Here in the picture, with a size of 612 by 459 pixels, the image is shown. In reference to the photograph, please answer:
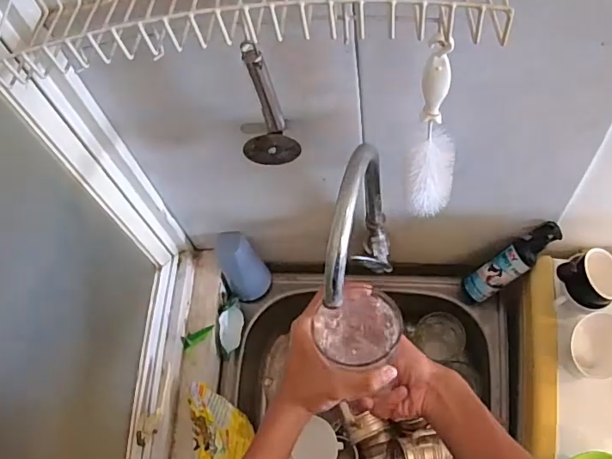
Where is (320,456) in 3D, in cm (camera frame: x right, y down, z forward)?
(2.6, 35.4, 77.6)

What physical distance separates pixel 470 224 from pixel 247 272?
35.8 centimetres

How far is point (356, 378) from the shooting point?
0.483 meters

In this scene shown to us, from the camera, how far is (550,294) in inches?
29.34

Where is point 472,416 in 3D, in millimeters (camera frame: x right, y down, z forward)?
(176, 187, 506)

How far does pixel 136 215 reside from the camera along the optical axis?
0.720 metres

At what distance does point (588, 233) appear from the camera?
0.752 meters

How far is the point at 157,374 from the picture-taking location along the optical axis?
30.47 inches

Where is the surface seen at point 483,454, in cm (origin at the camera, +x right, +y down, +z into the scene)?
(18.0, 21.4, 46.7)

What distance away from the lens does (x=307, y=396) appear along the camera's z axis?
0.503 m

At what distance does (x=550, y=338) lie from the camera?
28.45 inches

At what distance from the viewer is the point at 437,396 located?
539 mm

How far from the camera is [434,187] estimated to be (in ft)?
1.853

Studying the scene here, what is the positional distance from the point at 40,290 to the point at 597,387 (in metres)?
0.775
